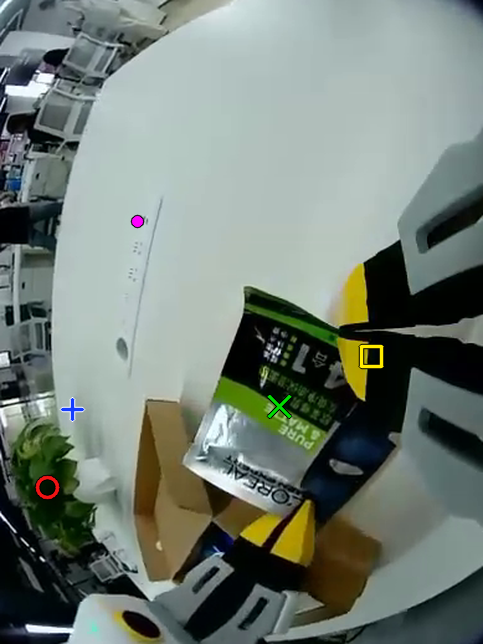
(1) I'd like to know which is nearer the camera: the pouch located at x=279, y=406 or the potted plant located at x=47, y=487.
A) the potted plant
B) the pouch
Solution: B
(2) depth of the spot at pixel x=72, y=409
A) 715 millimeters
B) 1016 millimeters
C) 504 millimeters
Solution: A
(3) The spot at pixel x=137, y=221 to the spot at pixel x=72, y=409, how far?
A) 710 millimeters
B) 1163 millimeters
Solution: A
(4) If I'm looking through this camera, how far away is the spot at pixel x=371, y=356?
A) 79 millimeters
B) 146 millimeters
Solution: A
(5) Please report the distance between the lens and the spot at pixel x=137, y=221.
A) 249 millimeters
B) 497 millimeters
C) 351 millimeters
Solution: C
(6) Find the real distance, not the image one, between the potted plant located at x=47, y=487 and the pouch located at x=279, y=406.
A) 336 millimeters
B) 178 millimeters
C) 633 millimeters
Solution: C
